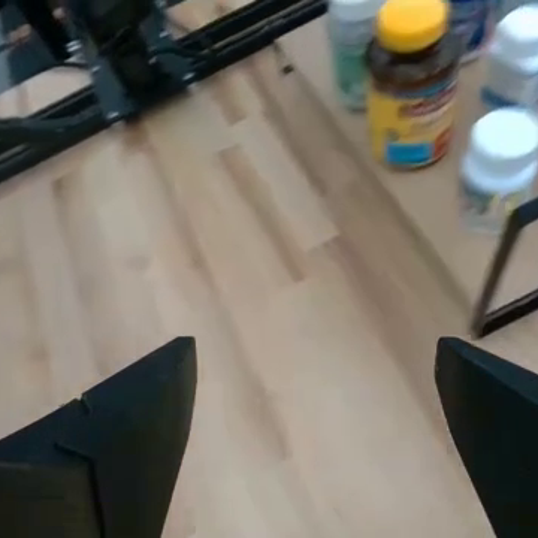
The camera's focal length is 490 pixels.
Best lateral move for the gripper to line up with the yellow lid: right.
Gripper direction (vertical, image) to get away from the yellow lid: down.
